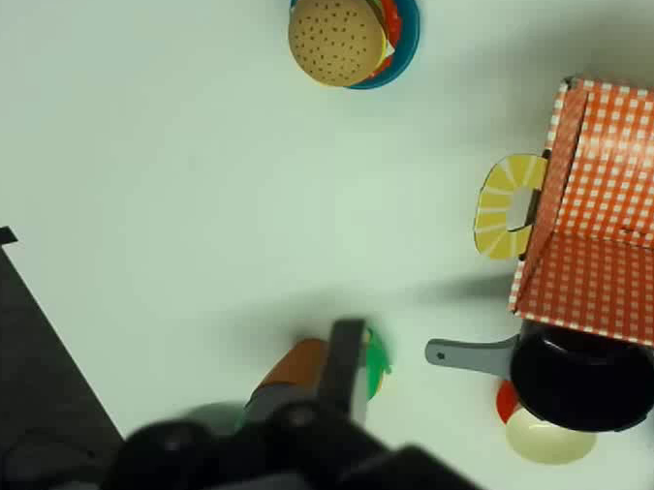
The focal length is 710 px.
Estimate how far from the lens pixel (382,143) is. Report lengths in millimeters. I'd say 582 mm.
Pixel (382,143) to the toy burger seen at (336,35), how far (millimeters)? roughly 122 mm
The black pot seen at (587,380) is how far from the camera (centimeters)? Approximately 57 cm.
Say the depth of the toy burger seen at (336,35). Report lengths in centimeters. It's roughly 48 cm from the lens.
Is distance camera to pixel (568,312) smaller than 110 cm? yes
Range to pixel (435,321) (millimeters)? Somewhere near 660 mm.
